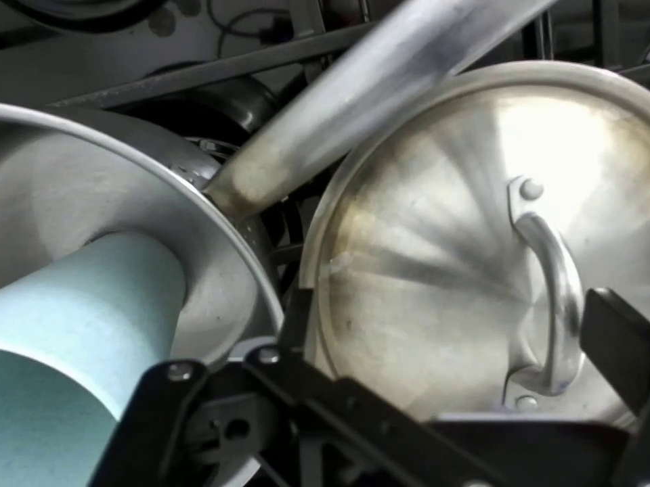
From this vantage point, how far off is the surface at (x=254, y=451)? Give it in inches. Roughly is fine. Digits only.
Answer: 5
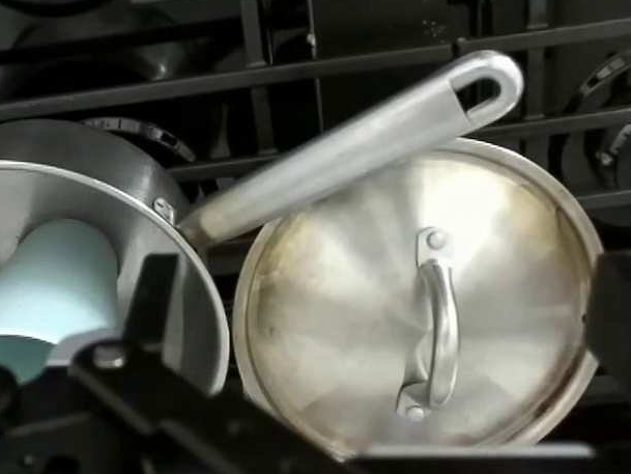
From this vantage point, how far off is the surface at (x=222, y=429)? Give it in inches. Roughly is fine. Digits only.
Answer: 4
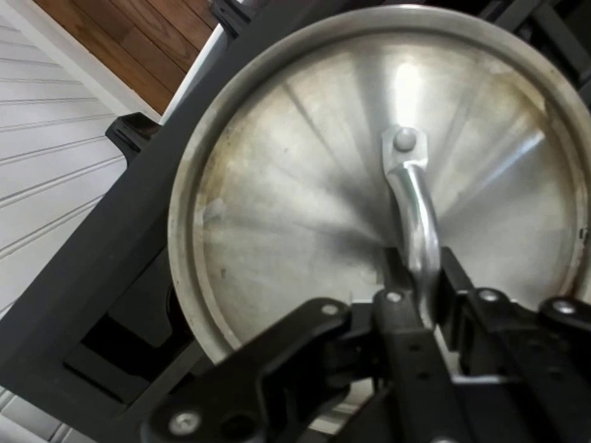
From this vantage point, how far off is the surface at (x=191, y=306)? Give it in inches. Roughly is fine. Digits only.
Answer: 7
